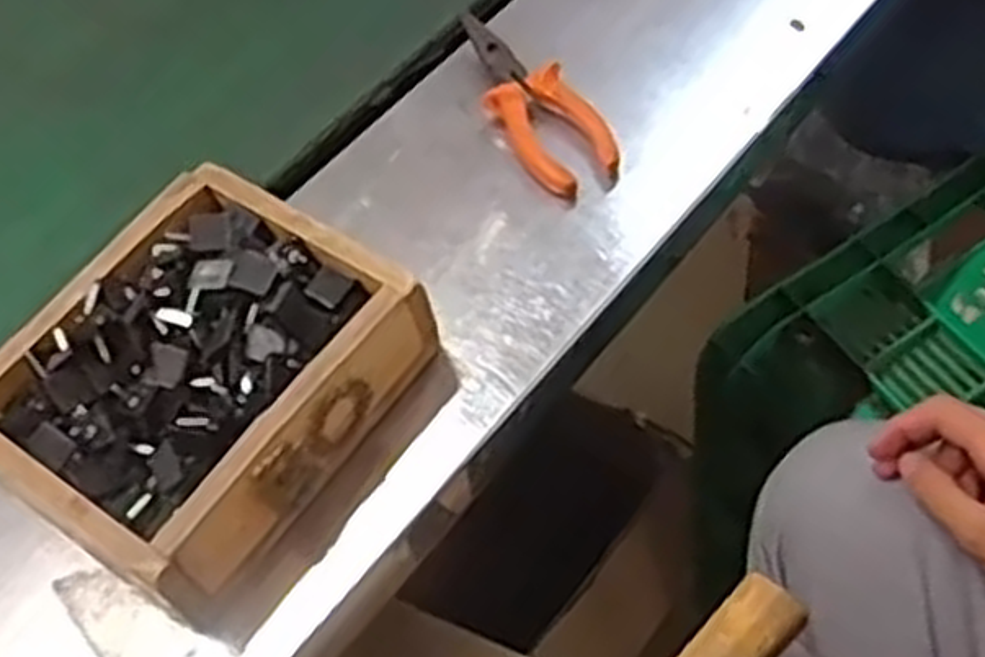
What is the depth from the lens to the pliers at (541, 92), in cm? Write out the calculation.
Edge pixels: (461, 13), (616, 182)
Actual size across the view: about 13.5 cm
Apparent size = sqrt((616 - 461)^2 + (182 - 13)^2) = 229 px
Focal length: about 1150 px
Depth = focal length * actual size / apparent size = 1150 * 13.5 / 229 = 67.8 cm
